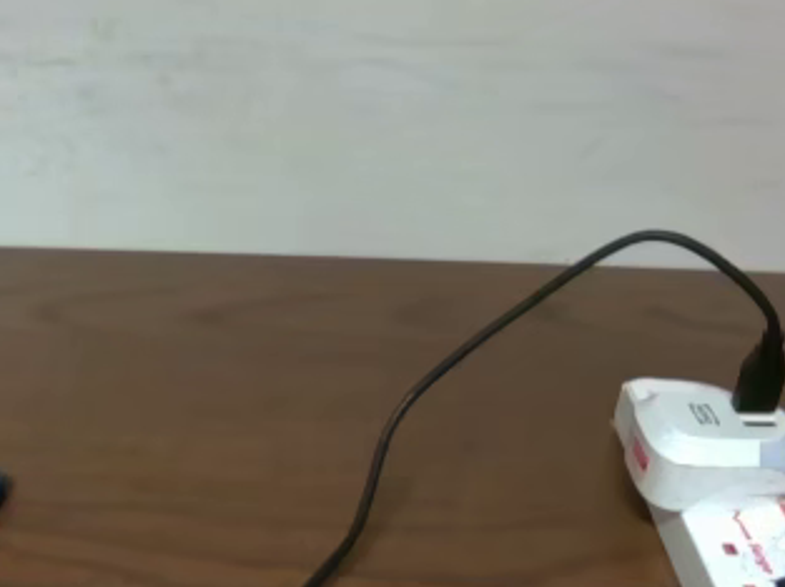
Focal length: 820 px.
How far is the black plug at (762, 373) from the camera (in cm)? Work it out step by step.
Real size ≈ 3.4 cm
Opposite edges: (751, 413), (774, 330)
Apparent size = √((774 - 751)² + (413 - 330)²) = 86 px
Distance from the camera = focal length · real size / apparent size = 820 · 3.4 / 86 = 32.4 cm
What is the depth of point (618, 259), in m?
0.606
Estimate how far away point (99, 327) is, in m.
0.520
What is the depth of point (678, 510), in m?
0.332
